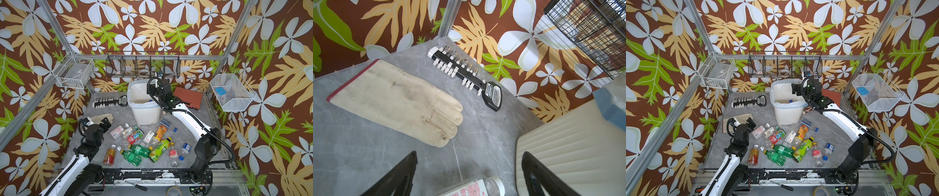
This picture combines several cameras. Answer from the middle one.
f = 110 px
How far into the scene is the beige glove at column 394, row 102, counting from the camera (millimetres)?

235

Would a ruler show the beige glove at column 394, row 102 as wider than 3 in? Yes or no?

Yes.

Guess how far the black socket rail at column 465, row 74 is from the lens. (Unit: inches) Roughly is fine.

16

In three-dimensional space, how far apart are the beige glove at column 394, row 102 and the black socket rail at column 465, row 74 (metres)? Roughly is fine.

0.24

